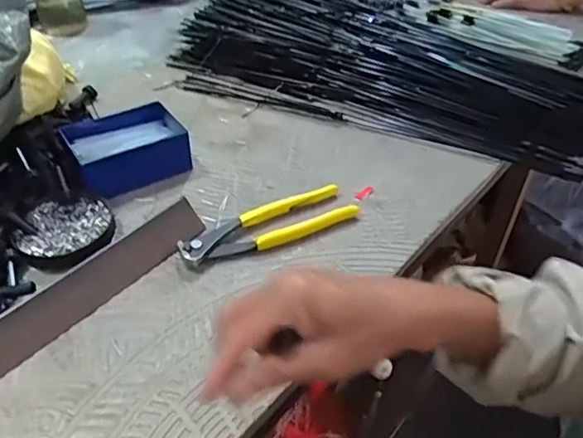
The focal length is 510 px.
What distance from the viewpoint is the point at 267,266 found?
0.439m

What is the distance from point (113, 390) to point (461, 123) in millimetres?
463

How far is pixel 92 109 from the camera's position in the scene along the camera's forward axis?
661mm

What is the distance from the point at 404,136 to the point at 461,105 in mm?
79

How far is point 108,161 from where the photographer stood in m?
0.528

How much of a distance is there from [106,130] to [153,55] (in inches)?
12.36

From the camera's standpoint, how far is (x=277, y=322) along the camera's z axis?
265 millimetres

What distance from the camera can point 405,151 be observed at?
577mm

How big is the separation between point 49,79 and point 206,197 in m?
0.216

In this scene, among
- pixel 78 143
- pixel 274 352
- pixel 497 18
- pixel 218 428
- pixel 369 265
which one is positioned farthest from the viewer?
pixel 497 18

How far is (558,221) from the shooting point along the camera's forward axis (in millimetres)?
1036

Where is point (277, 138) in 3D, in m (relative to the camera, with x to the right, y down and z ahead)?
(-0.016, -0.095, 0.609)

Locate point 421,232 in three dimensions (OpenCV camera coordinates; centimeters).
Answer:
(12.0, 1.3, 47.1)

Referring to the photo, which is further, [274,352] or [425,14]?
[425,14]

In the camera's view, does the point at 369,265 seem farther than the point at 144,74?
No

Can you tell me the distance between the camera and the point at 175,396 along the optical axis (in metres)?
0.344

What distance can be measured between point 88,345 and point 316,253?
7.72 inches

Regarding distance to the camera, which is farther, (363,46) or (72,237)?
(363,46)

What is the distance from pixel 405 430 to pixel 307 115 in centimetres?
74.3

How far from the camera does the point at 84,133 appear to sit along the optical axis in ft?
1.736

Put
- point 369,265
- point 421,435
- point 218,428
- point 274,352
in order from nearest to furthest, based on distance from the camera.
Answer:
point 274,352
point 218,428
point 369,265
point 421,435

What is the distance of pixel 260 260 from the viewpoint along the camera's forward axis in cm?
44.3

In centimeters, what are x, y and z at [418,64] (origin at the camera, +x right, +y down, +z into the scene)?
(16.4, -19.9, 66.1)
